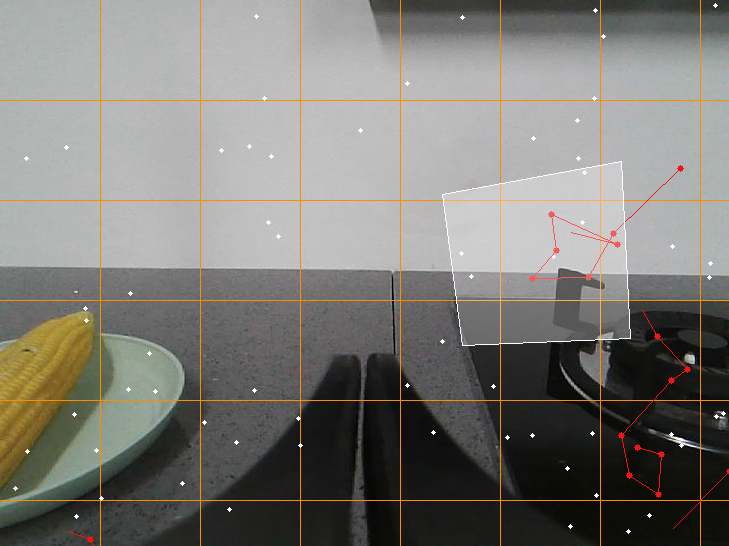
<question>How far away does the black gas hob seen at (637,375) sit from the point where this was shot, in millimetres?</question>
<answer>347 millimetres</answer>
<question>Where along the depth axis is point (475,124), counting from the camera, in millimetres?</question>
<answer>602 millimetres</answer>
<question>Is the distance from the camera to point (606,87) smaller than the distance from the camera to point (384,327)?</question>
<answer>No</answer>
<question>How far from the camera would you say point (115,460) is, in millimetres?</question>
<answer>278 millimetres</answer>
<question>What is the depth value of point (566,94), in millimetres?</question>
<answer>592 millimetres</answer>
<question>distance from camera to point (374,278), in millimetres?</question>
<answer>581 millimetres</answer>
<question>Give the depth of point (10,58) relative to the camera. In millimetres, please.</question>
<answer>596 millimetres</answer>
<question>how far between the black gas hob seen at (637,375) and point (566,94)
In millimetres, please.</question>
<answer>346 millimetres</answer>
